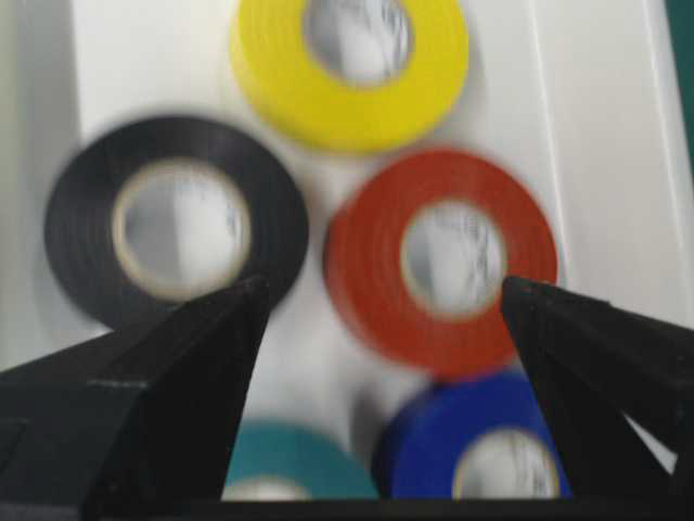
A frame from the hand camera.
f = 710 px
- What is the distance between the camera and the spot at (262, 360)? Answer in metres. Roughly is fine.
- Approximately 0.22m.
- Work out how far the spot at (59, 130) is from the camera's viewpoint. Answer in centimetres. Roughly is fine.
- Approximately 21cm.
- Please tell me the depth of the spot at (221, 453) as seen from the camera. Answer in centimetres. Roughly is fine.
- Approximately 12cm.
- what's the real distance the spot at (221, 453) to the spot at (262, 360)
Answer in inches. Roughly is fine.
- Approximately 4in.
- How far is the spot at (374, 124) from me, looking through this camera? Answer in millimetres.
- Approximately 212mm.
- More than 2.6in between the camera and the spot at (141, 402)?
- Yes.
